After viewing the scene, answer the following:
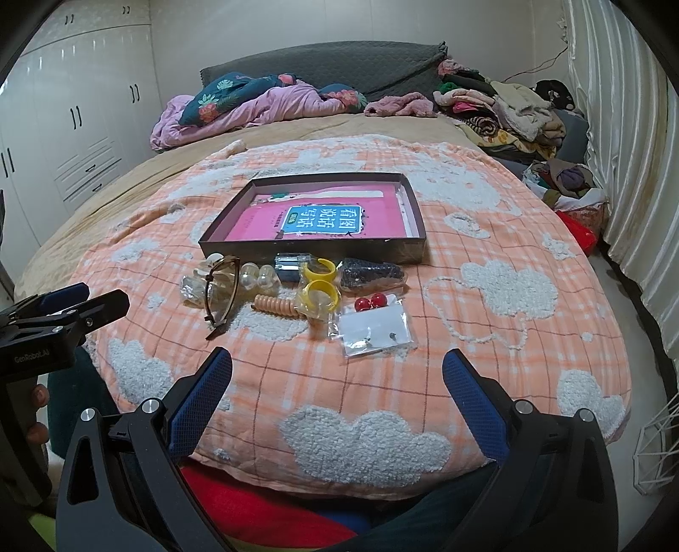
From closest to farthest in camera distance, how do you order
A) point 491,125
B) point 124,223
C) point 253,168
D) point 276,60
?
point 124,223
point 253,168
point 491,125
point 276,60

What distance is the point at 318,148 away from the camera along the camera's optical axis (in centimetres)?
74.5

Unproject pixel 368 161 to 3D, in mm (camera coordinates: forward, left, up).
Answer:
(642, -83, 315)

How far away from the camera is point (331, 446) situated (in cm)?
19.5

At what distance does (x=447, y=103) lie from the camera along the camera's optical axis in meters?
1.338

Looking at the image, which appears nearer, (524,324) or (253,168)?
(524,324)

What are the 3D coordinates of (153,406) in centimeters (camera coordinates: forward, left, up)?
(6.2, 6.0, -4.1)

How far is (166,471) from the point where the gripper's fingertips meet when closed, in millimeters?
99

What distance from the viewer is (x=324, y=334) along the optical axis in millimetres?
261

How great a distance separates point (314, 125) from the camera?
116.9 cm

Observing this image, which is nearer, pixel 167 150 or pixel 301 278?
pixel 301 278

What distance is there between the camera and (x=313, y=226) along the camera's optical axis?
0.391 metres

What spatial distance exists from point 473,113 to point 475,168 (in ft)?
3.621

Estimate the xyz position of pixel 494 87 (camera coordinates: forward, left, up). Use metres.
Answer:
(1.241, -1.142, 1.396)

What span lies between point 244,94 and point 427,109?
1.130 metres

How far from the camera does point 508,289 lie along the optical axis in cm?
27.8

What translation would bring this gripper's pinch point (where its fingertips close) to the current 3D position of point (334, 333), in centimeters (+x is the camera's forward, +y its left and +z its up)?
(13.1, 0.4, -1.9)

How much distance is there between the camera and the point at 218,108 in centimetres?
124.1

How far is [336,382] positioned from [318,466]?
3.34 inches

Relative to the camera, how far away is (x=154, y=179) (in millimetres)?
807

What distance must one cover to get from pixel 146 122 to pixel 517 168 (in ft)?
11.028

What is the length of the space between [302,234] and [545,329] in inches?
14.01

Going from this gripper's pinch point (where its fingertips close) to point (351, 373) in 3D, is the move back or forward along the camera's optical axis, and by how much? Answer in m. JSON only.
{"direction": "forward", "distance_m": 0.096}

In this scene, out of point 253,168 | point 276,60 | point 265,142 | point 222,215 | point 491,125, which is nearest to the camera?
point 222,215

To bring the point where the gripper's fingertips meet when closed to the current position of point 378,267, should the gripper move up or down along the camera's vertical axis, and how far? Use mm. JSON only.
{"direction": "up", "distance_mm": 50}

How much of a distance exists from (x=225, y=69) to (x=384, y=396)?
2.680 m

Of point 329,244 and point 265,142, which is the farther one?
point 265,142
